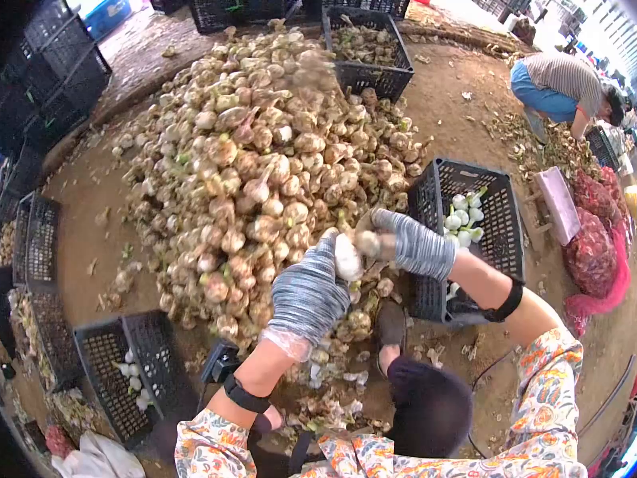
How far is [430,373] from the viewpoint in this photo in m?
0.357

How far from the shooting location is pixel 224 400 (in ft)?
0.805

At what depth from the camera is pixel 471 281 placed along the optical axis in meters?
0.246

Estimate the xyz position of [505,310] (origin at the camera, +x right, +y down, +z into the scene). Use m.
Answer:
(0.237, 0.091, 0.233)

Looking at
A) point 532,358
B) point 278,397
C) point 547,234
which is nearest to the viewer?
point 532,358

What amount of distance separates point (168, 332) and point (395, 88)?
1162 millimetres

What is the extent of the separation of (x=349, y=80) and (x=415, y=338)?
886 millimetres

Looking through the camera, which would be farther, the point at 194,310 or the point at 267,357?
the point at 194,310

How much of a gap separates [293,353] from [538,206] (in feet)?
4.033

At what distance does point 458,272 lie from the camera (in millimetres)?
249

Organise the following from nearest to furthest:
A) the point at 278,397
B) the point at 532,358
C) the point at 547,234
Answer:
the point at 532,358 < the point at 278,397 < the point at 547,234

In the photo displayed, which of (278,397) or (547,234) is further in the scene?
(547,234)

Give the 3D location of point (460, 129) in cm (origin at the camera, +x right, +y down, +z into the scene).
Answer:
(63.6, -50.0, 88.9)

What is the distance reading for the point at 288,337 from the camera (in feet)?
0.796

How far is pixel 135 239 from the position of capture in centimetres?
73.6

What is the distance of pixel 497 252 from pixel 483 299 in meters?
0.538

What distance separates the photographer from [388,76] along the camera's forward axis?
69.9 cm

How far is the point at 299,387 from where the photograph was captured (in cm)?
65.9

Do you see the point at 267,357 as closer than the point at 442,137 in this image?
Yes

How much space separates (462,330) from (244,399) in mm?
747

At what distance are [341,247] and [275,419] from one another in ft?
2.006

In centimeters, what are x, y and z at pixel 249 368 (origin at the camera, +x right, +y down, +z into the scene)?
(-8.4, 15.4, 25.7)

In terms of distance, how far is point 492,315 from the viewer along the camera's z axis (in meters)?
0.249
